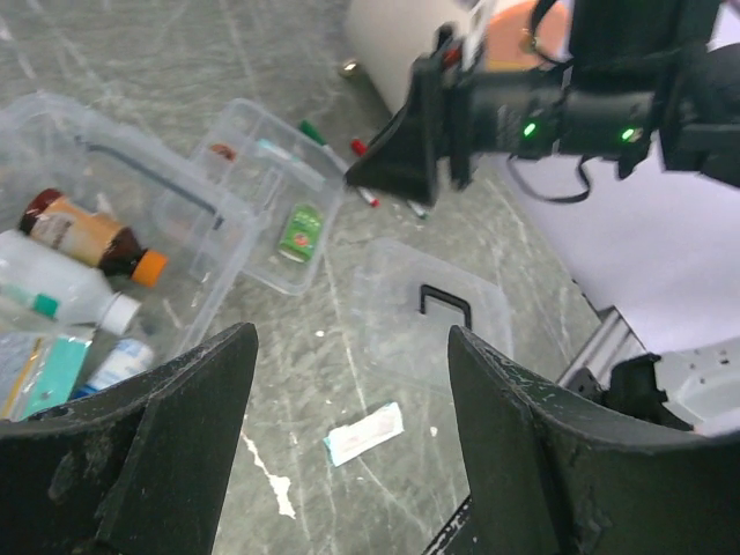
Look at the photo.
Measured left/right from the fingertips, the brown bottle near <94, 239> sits 210 mm left.
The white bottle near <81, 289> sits 266 mm from the gripper's fingertips.
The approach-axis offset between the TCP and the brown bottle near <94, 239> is 157 mm.
